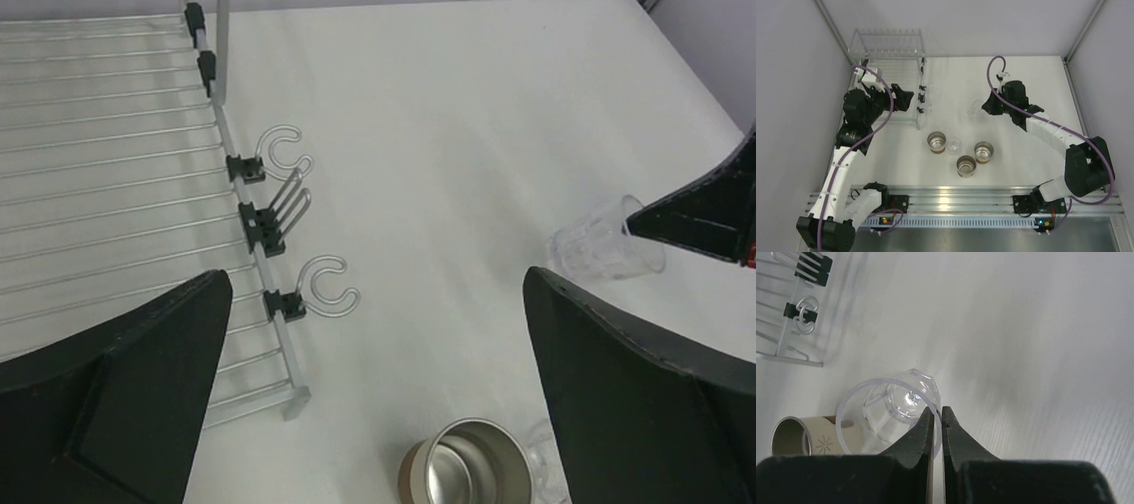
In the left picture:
the cream cup at (471, 478) L-R distance from jaws: 7 centimeters to the right
forward gripper travel left to the cream cup at (471, 478): 2 centimeters
